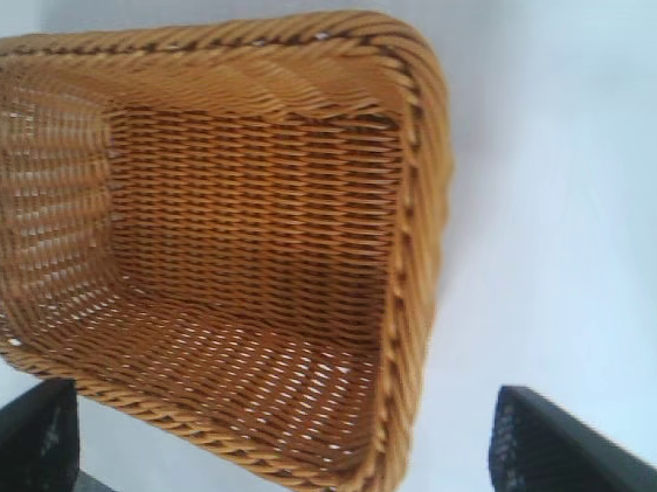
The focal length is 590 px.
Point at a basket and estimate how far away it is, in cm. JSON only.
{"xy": [412, 234], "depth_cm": 19.8}
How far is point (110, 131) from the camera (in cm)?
37.3
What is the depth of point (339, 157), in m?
0.294
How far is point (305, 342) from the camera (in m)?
0.326
